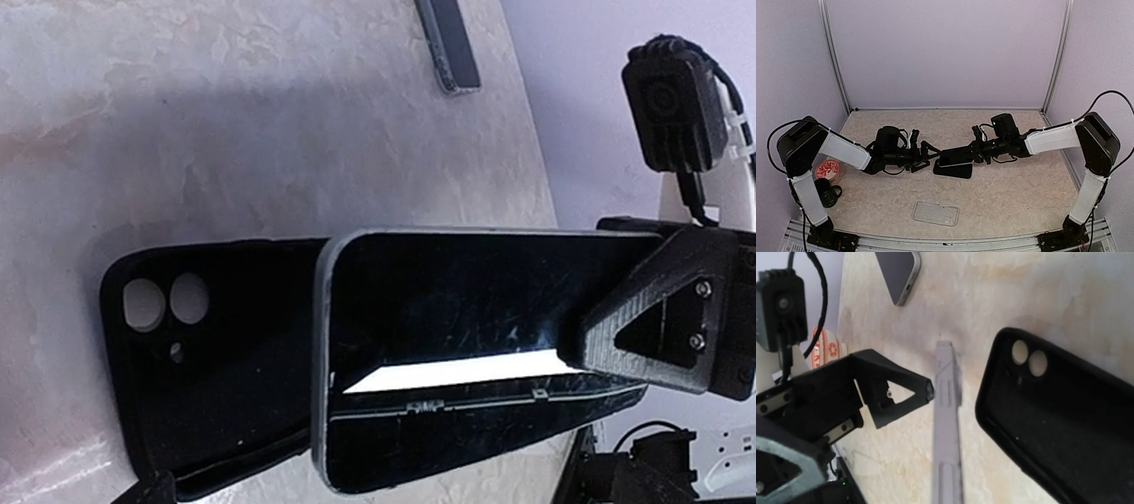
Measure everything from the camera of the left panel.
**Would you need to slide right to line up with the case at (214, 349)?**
no

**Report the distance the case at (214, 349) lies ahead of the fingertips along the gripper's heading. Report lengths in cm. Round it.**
7 centimetres

